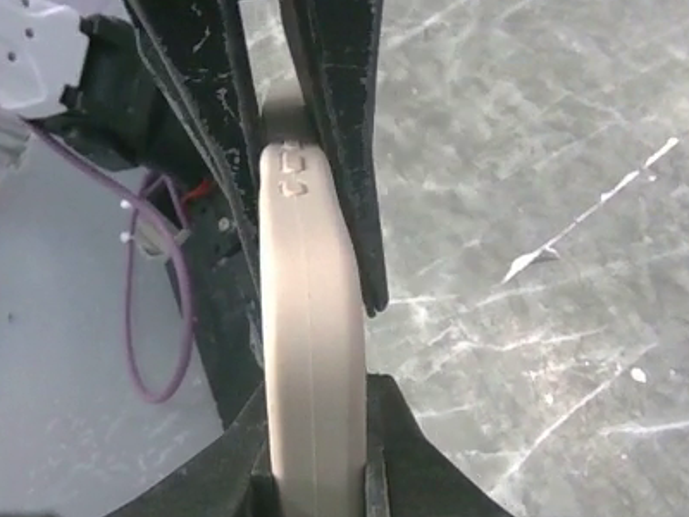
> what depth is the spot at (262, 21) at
It's roughly 62.2 centimeters from the lens.
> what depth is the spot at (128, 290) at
It's roughly 63.5 centimeters from the lens.
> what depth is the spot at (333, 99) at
It's roughly 13.3 centimeters from the lens.
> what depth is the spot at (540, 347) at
It's roughly 37.8 centimeters from the lens.
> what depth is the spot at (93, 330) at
It's roughly 65.7 centimeters from the lens.
